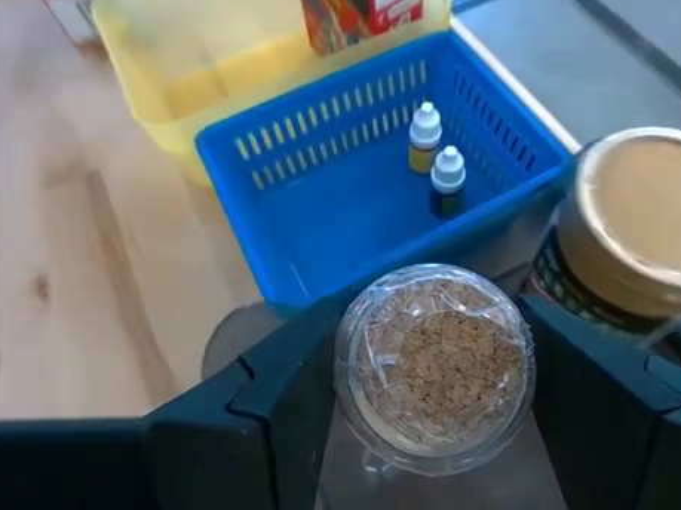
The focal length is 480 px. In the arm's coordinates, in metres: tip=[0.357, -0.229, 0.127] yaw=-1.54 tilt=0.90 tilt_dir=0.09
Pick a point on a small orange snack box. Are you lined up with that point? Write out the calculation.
Small orange snack box: at (356, 6)
Going straight down, the gripper lands at: (437, 322)
Gap right in the image ≈ -0.034 m
Gap up in the image ≈ 0.215 m
Image right, in the arm's axes = (cos(yaw), sin(yaw)) = (cos(-1.54), sin(-1.54)) = (0.031, -1.000)
Image up, in the arm's axes = (-sin(yaw), cos(yaw)) = (1.000, 0.031)
Move = gap right × image right + gap up × image up = -0.034 × (0.031, -1.000) + 0.215 × (1.000, 0.031) = (0.214, 0.041) m
Target = tip + move = (0.357, -0.229) + (0.214, 0.041) = (0.571, -0.188) m
Distance to move = √(0.214² + 0.041²) = 0.218 m
Lined up (within 0.02 m)? 0.218 ≥ 0.02, so no
